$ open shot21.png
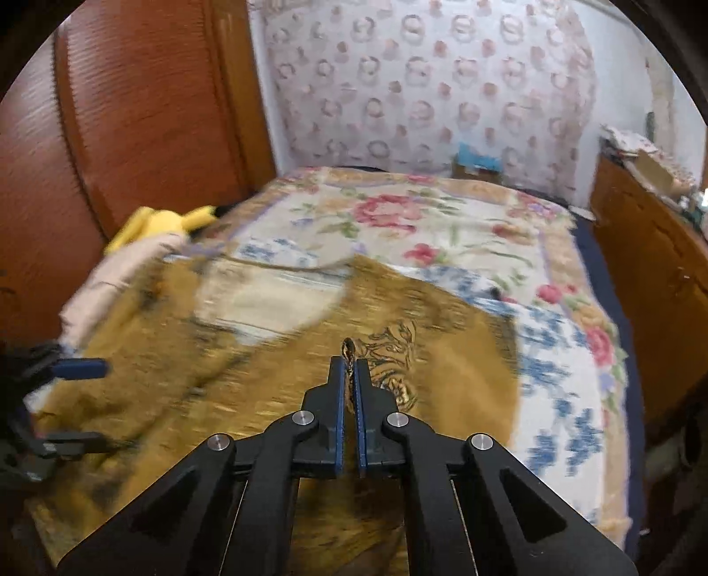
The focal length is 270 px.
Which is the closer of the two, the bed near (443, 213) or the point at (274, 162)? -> That would be the bed near (443, 213).
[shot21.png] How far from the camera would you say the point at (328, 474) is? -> Looks like 0.06 m.
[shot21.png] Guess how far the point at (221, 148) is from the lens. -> Estimated at 1.01 m.
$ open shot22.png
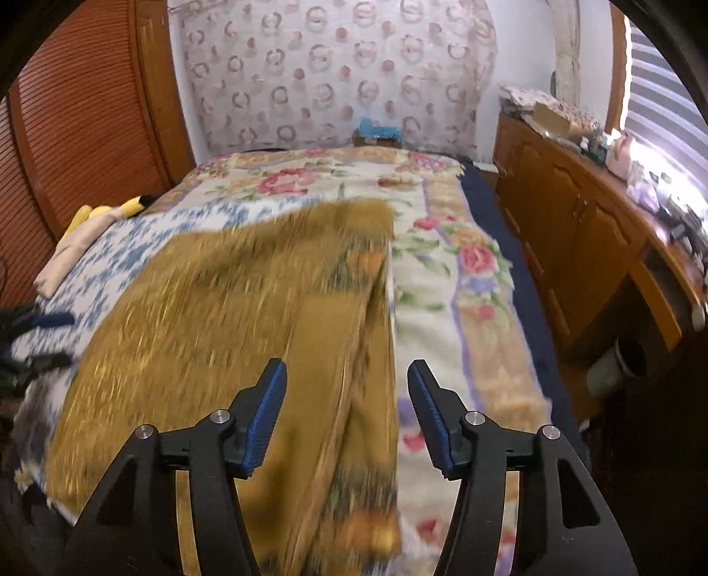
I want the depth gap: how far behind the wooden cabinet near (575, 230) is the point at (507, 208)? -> Around 0.74 m deeper.
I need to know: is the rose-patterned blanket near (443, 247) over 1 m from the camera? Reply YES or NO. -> NO
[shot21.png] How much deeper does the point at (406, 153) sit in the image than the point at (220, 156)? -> Estimated 0.67 m.
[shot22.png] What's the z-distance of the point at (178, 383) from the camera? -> Estimated at 0.17 m.
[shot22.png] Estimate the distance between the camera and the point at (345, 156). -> I'd say 1.20 m.
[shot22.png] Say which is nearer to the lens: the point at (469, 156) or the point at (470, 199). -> That's the point at (470, 199).
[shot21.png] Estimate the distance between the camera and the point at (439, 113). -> That's 1.42 m.
